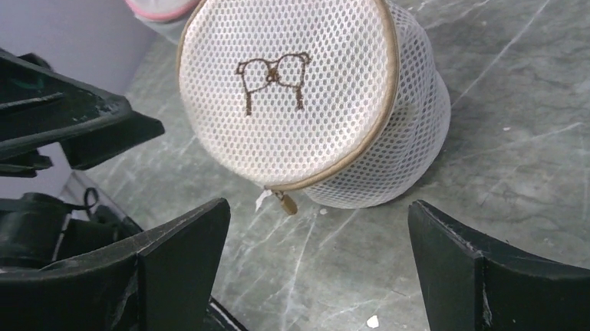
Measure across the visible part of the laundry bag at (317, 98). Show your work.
True span ~ 20.3 cm
Edge pixels: (181, 98), (448, 98)
Apparent span = 448 - 181 = 267 px
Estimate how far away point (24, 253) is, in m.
0.374
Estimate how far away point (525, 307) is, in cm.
6.0
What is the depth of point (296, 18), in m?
0.218
